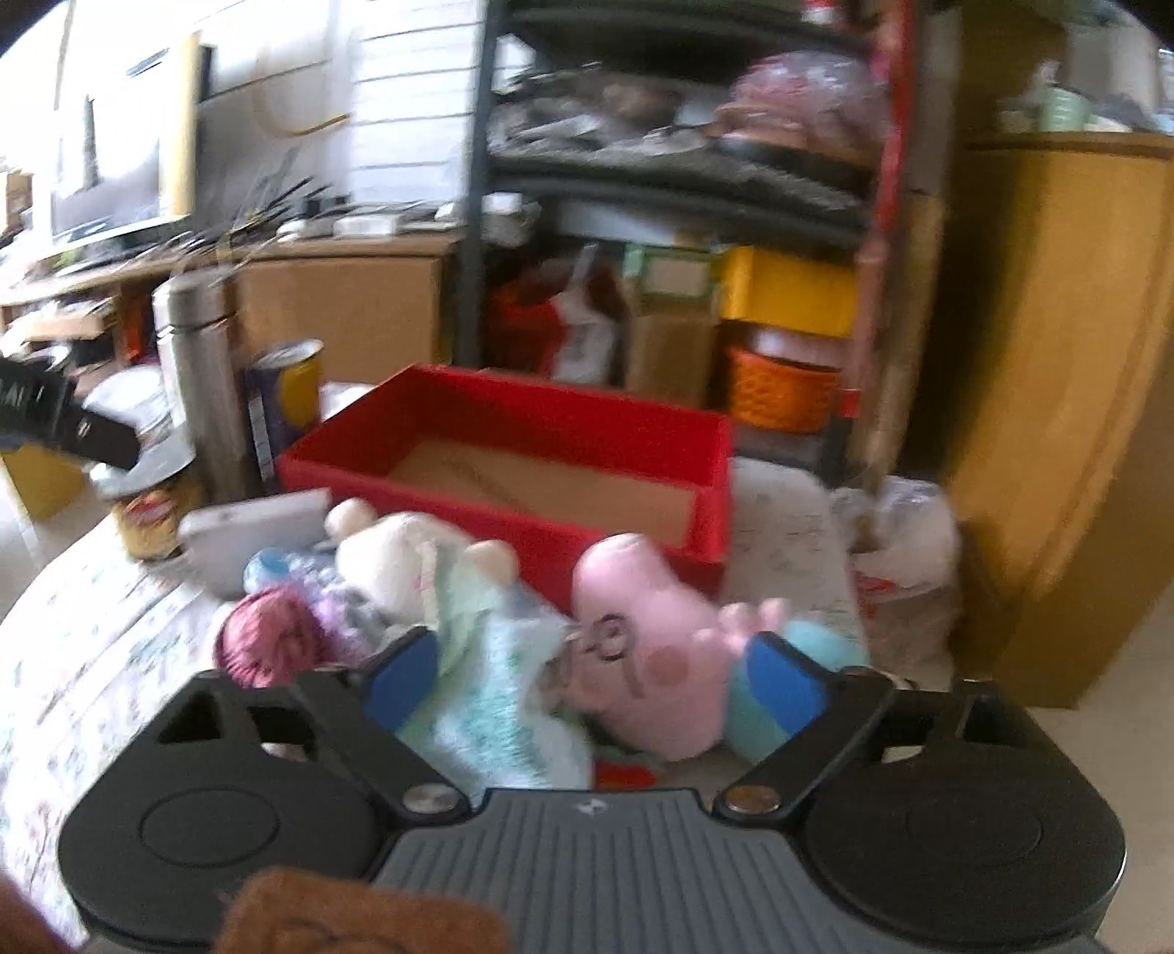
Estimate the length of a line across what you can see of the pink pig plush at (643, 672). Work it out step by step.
Actual span ~ 7.6 cm
Edge pixels: (614, 736), (684, 584)
Apparent span = sqrt((684 - 614)**2 + (736 - 584)**2) = 167 px
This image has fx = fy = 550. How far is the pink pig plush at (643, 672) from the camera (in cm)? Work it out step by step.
Distance = focal length * actual span / apparent span = 550 * 7.6 / 167 = 25.0 cm
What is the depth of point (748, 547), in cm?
40.4
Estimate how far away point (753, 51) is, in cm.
53.0
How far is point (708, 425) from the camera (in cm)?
43.3
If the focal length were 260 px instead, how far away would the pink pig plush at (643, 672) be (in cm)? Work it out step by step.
Distance = focal length * actual span / apparent span = 260 * 7.6 / 167 = 11.8 cm
